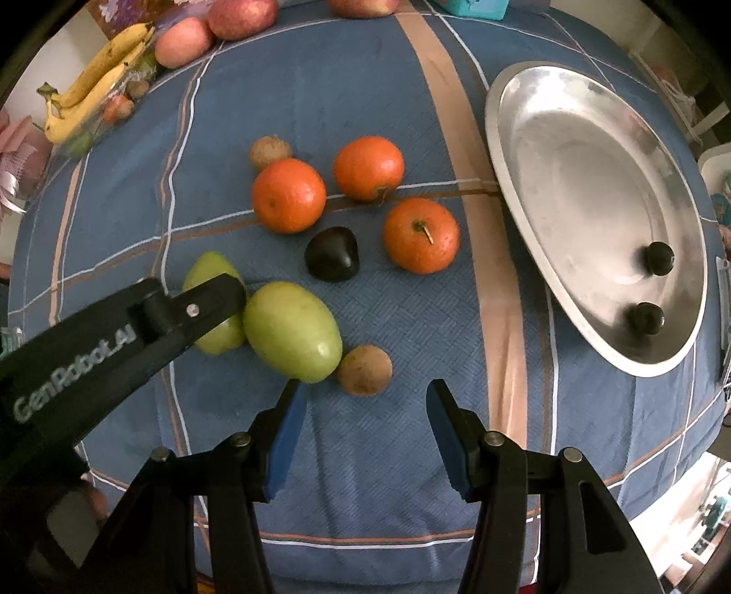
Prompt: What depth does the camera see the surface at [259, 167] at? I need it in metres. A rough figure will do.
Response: 0.14 m.

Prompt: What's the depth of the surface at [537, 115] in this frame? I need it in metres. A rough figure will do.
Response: 0.14 m.

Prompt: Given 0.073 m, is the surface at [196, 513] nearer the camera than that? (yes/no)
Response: No.

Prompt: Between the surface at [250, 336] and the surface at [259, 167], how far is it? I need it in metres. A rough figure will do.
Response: 0.10 m.

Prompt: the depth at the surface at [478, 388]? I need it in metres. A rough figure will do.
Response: 0.14 m.

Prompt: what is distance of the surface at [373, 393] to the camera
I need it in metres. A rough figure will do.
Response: 0.13 m.

